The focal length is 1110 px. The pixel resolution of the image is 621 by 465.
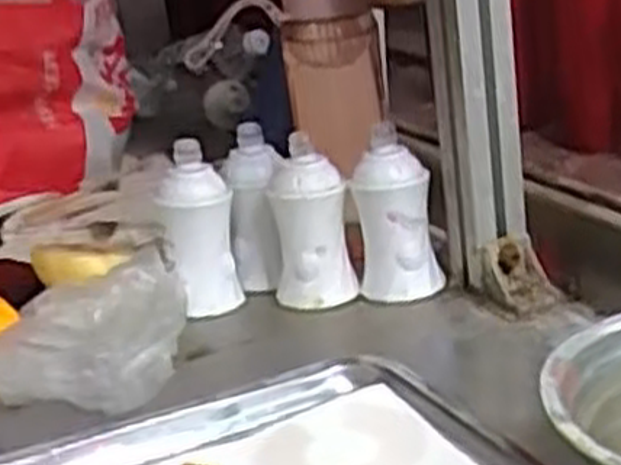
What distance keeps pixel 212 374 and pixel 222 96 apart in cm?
71.9

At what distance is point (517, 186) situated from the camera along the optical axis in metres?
0.76

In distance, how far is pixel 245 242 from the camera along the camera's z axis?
81.2 centimetres

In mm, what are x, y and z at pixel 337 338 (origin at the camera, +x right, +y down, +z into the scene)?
(18, 73, 766)

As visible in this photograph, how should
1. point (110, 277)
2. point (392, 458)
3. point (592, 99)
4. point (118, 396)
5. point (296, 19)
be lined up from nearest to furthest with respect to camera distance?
point (392, 458)
point (118, 396)
point (110, 277)
point (296, 19)
point (592, 99)

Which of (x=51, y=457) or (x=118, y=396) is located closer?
(x=51, y=457)

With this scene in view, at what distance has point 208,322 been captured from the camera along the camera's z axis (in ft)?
2.57

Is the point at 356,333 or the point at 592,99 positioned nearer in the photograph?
the point at 356,333

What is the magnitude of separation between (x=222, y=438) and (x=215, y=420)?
12mm

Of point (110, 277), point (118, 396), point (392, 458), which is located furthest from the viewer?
point (110, 277)

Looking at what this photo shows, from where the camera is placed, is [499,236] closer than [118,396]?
No

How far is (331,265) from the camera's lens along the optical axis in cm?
78.2

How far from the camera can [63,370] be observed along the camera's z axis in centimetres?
65.3

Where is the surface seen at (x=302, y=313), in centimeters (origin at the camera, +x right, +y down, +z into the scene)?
(-0.6, 5.7, 78.5)

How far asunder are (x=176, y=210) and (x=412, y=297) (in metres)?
0.18

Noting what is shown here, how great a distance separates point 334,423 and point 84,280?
0.26m

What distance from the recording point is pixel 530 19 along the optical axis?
41.25 inches

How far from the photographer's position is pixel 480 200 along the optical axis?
75.0 centimetres

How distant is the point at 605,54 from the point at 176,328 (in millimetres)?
487

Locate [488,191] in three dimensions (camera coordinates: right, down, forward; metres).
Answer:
(0.121, -0.028, 0.753)

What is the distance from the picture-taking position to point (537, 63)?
1.08 m

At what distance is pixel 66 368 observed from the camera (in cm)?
64.9

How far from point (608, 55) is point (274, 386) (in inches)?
20.01
